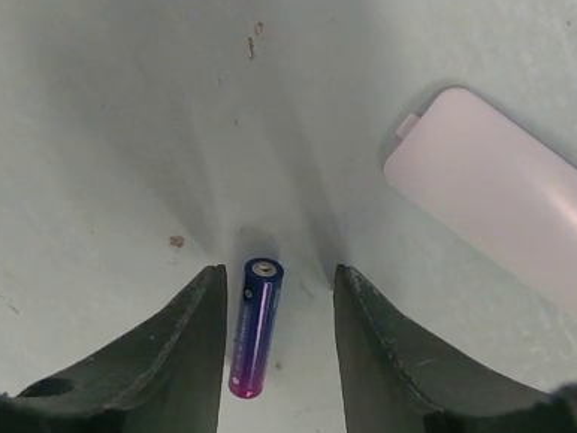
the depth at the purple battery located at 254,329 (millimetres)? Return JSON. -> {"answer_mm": 156}
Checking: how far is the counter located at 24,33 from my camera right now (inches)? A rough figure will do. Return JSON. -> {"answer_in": 5}
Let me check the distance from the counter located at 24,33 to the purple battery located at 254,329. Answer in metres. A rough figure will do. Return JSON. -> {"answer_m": 0.09}
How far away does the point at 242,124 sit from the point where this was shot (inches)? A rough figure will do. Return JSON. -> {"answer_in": 5}
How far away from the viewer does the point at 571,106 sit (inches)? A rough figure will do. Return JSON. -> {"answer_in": 5}
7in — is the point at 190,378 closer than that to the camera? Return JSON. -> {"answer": true}
